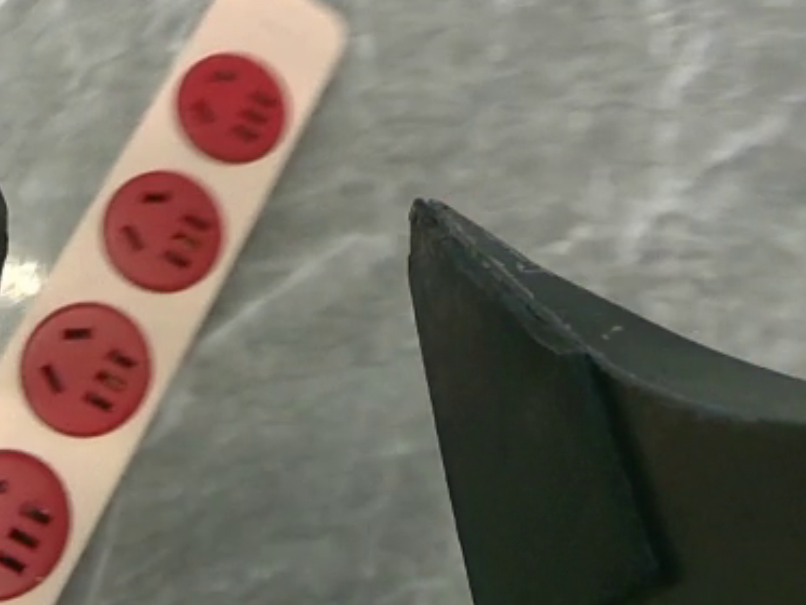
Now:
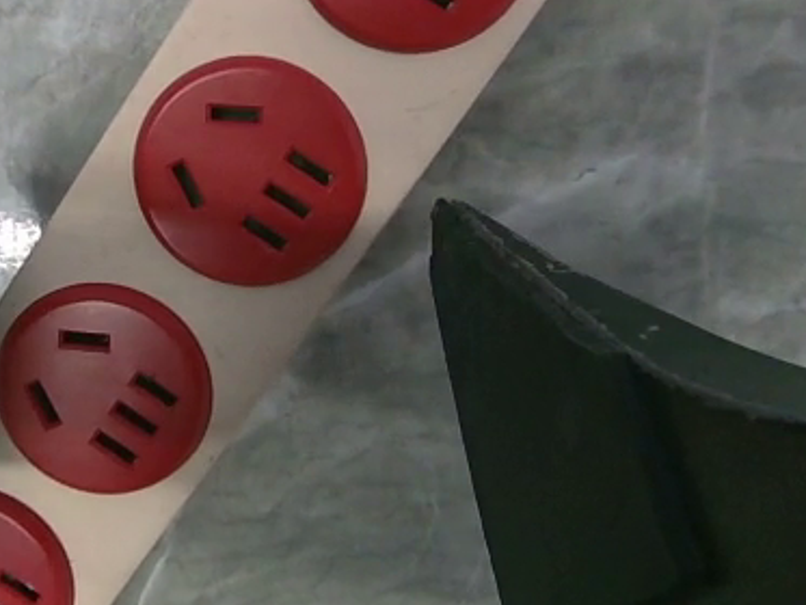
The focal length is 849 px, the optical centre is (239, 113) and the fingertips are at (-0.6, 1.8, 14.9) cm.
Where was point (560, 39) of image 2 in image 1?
[309, 176]
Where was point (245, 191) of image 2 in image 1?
[163, 238]
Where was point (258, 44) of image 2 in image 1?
[163, 164]
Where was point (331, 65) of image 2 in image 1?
[202, 171]
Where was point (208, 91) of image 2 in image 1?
[140, 187]
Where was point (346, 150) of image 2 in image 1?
[213, 212]
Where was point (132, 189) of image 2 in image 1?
[103, 242]
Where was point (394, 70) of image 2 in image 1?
[233, 171]
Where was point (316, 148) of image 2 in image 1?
[198, 212]
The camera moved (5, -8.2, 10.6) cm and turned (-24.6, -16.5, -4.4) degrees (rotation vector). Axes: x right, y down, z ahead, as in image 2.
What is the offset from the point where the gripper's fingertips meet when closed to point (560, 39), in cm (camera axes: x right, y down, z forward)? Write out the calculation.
In image 1: (309, 176)
Lens distortion: small
Without the rotation = (309, 176) rotated by (24.6, 16.5, 4.4) degrees = (595, -197)
Parallax in y = -197 − 39 = -236 px
Pixels from centre = -197 − 113 = -310 px
Depth = (focal length × move down − pixels from centre × move ahead) ÷ parallax = (849 × (-8.2) − (-310) × 10.6) ÷ (-236) = (-6961.8 − (-3286)) ÷ (-236) = -3675.8 ÷ (-236) = 15.6 cm
Right of the camera = (x − centre x) × depth ÷ focal length = (560 − 239) × 15.6 ÷ 849 = 5.9 cm
Down from the camera = (y − centre y) × depth ÷ focal length = (39 − 113) × 15.6 ÷ 849 = -1.4 cm
Offset = (right, down, depth) − fingertips = (5.9, -1.4, 15.6) − (-0.6, 1.8, 14.9) = (6.5, -3.2, 0.7) cm
Between the fingers? no
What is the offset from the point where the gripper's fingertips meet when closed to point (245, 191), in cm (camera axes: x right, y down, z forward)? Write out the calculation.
In image 1: (163, 238)
Lens distortion: small
Without the rotation = (163, 238) rotated by (24.6, 16.5, 4.4) degrees = (420, -134)
Parallax in y = -134 − 191 = -325 px
Pixels from centre = -134 − 113 = -247 px
Depth = (focal length × move down − pixels from centre × move ahead) ÷ parallax = (849 × (-8.2) − (-247) × 10.6) ÷ (-325) = (-6961.8 − (-2618.2)) ÷ (-325) = -4343.6 ÷ (-325) = 13.4 cm
Right of the camera = (x − centre x) × depth ÷ focal length = (245 − 239) × 13.4 ÷ 849 = 0.1 cm
Down from the camera = (y − centre y) × depth ÷ focal length = (191 − 113) × 13.4 ÷ 849 = 1.2 cm
Offset = (right, down, depth) − fingertips = (0.1, 1.2, 13.4) − (-0.6, 1.8, 14.9) = (0.7, -0.6, -1.5) cm
Between the fingers? maybe
